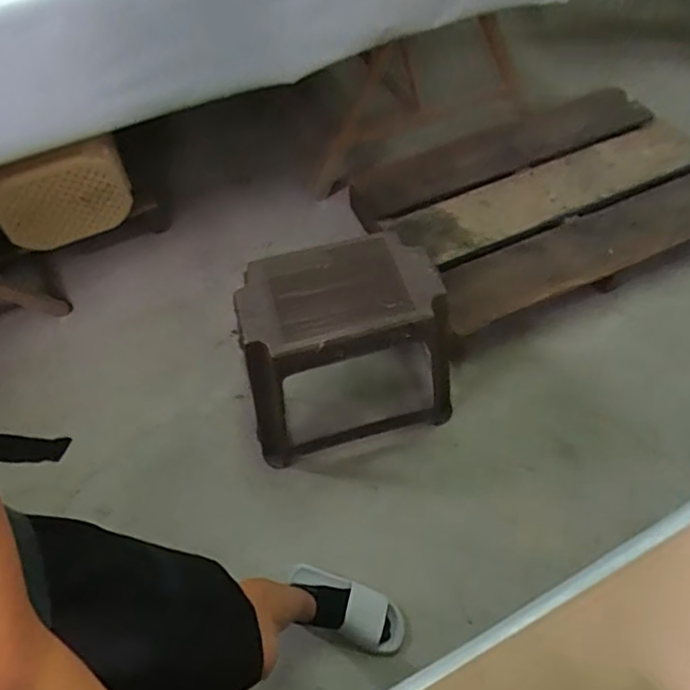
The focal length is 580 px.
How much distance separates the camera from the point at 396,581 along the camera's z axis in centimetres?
126.8

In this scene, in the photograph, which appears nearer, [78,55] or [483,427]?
[78,55]

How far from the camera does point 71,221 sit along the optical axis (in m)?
1.62

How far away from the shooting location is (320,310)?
109.2 cm

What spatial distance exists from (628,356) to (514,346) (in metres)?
0.32

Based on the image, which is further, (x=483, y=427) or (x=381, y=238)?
(x=483, y=427)

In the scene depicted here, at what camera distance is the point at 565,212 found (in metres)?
1.70

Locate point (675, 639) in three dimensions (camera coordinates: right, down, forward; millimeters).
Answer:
(227, 203, 402)

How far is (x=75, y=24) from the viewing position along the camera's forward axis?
1.15 metres

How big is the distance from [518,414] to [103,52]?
1.21 meters

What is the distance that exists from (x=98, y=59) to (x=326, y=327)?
72.0 cm

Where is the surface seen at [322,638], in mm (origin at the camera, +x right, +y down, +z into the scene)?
(-45, 584, 1162)

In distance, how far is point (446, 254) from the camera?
1.59m

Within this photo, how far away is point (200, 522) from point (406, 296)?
2.502ft

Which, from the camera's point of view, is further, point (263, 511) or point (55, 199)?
point (55, 199)

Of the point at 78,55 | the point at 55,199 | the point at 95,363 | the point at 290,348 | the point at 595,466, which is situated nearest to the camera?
the point at 290,348

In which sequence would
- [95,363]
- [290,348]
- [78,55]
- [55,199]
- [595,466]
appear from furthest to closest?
1. [95,363]
2. [55,199]
3. [595,466]
4. [78,55]
5. [290,348]

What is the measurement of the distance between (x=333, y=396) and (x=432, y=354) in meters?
0.28

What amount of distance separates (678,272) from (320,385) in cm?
104.5

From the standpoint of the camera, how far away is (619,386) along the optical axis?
4.915ft

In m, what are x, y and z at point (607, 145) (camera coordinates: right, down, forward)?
(0.833, -0.634, 1.856)

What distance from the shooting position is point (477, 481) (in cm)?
131.6

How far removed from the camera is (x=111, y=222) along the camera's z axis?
1612 millimetres
